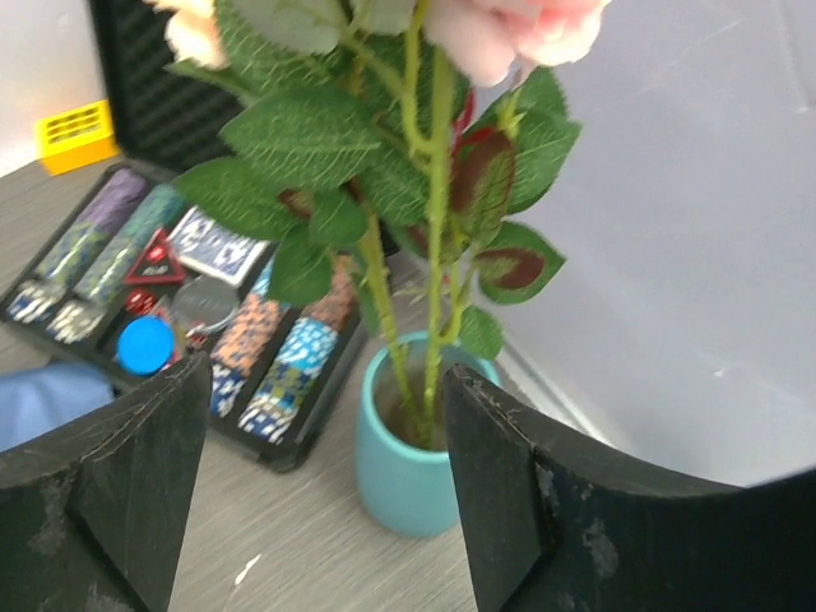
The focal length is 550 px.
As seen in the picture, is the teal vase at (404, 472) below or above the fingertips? below
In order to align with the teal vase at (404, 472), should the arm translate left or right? right
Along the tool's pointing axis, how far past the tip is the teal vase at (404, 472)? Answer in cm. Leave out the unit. 3.5
